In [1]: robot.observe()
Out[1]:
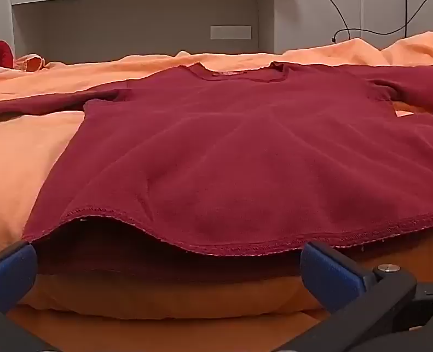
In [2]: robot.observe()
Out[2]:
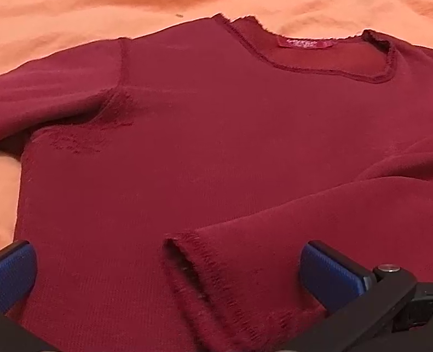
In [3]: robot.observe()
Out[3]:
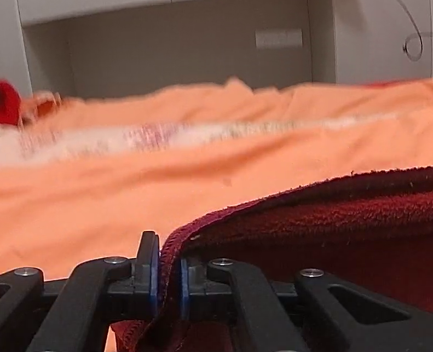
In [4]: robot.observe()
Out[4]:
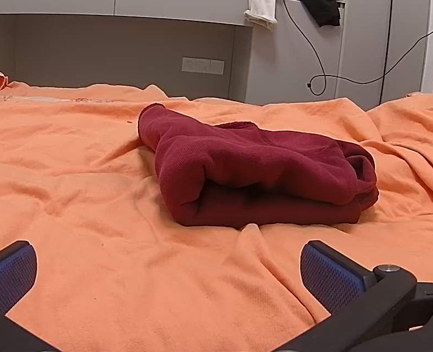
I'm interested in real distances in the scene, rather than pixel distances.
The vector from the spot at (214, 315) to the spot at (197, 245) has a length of 0.10 m.
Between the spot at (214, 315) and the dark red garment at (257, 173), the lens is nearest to the spot at (214, 315).
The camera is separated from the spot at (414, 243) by 0.35 m.
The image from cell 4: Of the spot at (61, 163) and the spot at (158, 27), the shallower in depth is the spot at (61, 163).
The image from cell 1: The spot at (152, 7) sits 2.45 m from the camera.
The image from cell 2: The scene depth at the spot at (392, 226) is 0.22 m.
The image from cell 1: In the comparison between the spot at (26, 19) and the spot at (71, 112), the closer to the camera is the spot at (71, 112).
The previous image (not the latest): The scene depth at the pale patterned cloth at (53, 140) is 0.83 m.
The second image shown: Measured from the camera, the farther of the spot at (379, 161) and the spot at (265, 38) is the spot at (265, 38).
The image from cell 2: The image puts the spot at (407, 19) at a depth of 0.55 m.
